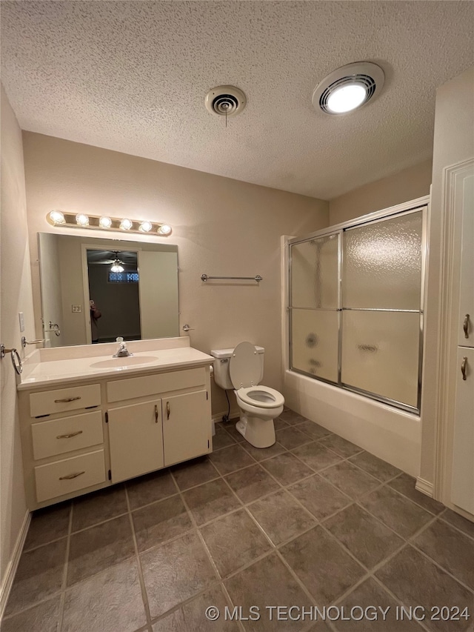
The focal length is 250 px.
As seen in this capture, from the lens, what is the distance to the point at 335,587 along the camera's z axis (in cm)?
108

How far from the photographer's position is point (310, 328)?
275 cm

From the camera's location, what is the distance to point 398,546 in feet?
4.10

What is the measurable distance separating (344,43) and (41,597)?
279 cm

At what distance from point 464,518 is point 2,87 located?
343 centimetres

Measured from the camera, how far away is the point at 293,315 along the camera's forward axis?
2.89 m

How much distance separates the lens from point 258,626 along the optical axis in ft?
3.16

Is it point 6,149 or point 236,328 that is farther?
point 236,328

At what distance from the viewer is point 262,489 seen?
1654mm

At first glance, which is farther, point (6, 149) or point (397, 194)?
point (397, 194)

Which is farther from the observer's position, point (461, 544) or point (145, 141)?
point (145, 141)

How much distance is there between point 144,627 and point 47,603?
0.44m

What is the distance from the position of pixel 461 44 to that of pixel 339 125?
64 centimetres

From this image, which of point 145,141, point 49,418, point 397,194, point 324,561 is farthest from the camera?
point 397,194

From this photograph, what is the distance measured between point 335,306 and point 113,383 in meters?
2.02

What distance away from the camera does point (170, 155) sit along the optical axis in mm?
2090

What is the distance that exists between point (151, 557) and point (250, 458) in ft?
3.02

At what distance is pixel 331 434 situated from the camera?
2307 millimetres

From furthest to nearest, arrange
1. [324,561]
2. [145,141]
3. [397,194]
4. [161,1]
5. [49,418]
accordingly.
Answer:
[397,194] > [145,141] > [49,418] > [324,561] > [161,1]

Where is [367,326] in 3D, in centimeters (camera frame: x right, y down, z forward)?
(114, 9, 221)

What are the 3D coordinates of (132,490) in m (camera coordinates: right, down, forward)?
(-0.69, 1.16, 1.67)

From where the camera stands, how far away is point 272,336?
113 inches

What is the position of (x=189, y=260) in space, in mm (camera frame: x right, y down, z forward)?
(-447, -519, 2359)
